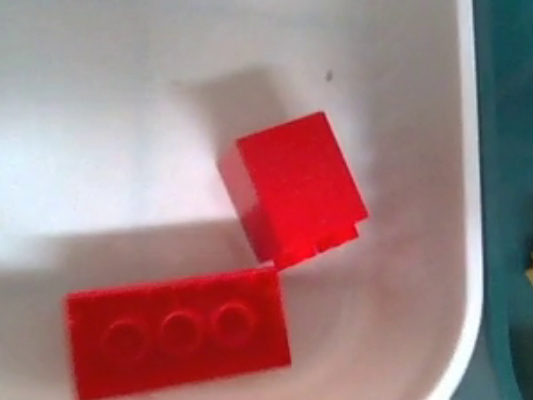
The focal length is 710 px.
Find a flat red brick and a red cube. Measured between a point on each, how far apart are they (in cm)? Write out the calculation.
Flat red brick: at (176, 335), depth ≈ 20.9 cm
Red cube: at (295, 189), depth ≈ 22.1 cm
Offset in the image plane ≈ 5.6 cm
Depth offset = 22.1 − 20.9 = 1.2 cm
Distance = √(offset in the image plane² + depth offset²) = √(5.6² + 1.2²) = 5.7 cm
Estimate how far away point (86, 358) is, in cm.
19.8
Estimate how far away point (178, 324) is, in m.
0.210
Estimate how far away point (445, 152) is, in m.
0.215
